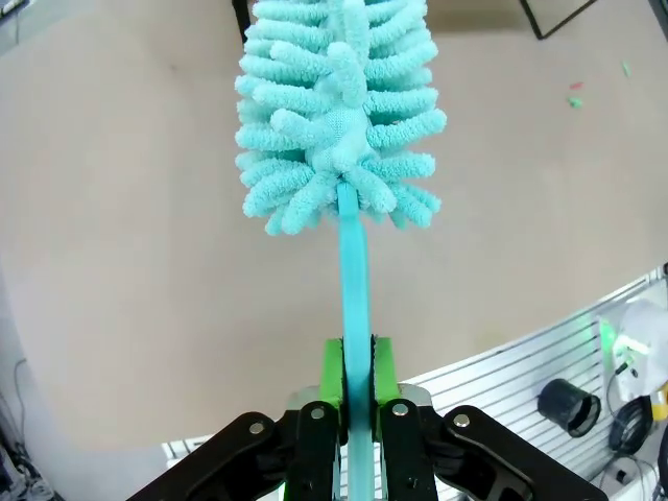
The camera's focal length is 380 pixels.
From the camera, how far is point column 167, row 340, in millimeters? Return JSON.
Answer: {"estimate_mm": 397}
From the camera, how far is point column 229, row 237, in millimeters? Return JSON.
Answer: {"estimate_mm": 399}
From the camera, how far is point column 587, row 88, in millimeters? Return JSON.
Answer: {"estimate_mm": 431}
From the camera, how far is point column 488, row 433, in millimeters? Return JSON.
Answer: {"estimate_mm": 91}
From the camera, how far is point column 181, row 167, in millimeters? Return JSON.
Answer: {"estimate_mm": 390}
